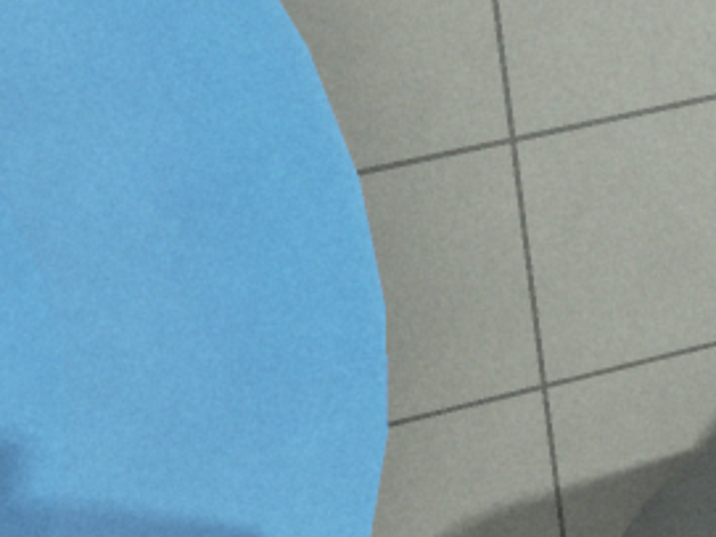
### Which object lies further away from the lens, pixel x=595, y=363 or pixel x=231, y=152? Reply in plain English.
Between pixel x=231, y=152 and pixel x=595, y=363, the one that lies farther from the camera is pixel x=595, y=363.

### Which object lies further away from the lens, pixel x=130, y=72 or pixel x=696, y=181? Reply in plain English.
Between pixel x=696, y=181 and pixel x=130, y=72, the one that lies farther from the camera is pixel x=696, y=181.

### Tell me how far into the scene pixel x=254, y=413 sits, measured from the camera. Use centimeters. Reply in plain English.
Seen from the camera, pixel x=254, y=413 lies at a depth of 19.2 cm.

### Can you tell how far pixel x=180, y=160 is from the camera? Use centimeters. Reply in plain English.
Pixel x=180, y=160 lies at roughly 17.9 cm from the camera.

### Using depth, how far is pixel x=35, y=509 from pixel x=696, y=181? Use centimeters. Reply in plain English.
The estimated distance from pixel x=696, y=181 to pixel x=35, y=509 is 13.8 cm.

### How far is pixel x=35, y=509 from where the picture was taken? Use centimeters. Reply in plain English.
The range from the camera to pixel x=35, y=509 is 19.9 cm.

